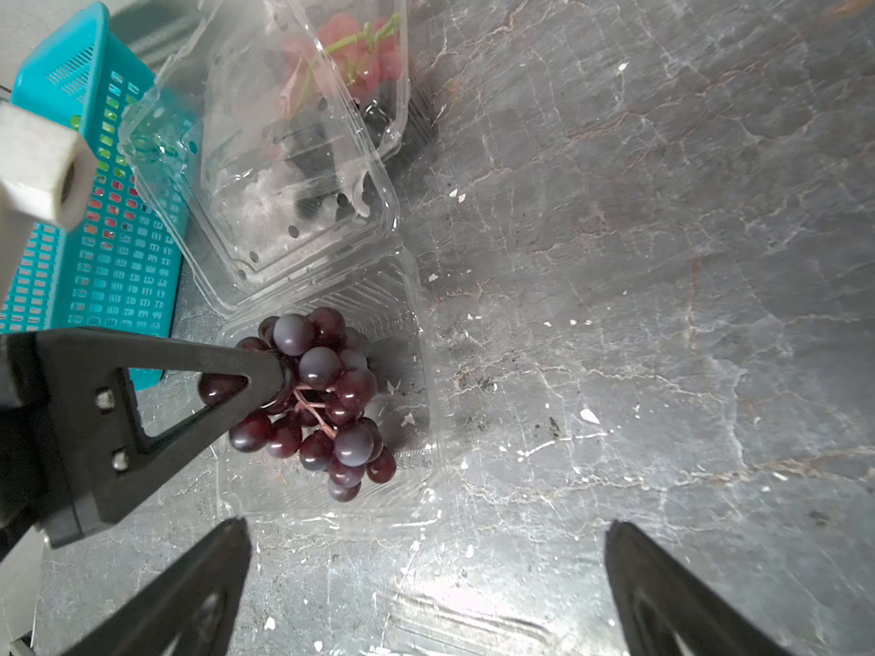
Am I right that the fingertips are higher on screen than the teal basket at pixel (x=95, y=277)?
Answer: No.
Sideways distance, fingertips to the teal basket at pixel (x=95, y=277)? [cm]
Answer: 29.7 centimetres left.
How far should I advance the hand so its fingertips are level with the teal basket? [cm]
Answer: 24.2 centimetres.
